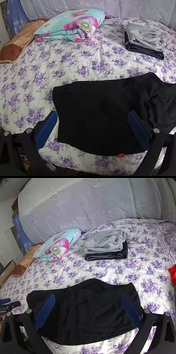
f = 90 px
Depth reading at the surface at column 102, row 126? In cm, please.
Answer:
23.1 cm
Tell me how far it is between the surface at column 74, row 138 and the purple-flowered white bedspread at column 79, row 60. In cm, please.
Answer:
30.0 cm
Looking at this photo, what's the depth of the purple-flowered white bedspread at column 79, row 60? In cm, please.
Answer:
38.0 cm
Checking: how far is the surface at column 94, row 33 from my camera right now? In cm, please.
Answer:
51.8 cm
